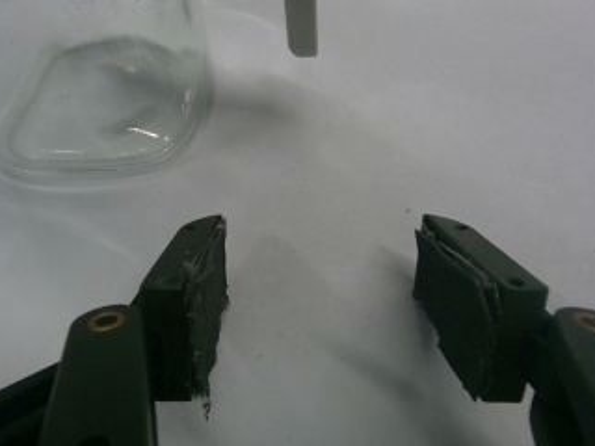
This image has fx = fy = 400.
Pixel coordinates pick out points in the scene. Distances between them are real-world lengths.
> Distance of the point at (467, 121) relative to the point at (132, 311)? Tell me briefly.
Somewhere around 0.128 meters.
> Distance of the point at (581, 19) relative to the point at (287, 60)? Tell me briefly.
Somewhere around 0.127 meters.
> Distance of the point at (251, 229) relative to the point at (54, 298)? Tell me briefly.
Somewhere around 0.058 meters.
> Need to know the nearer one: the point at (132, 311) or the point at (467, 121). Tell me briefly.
the point at (132, 311)
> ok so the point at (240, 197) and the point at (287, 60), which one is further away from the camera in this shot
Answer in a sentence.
The point at (287, 60) is the farther one.
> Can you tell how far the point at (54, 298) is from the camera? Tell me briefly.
Around 0.110 meters.
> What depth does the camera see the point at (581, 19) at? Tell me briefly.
0.174 meters from the camera.
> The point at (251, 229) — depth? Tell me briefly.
0.121 meters.
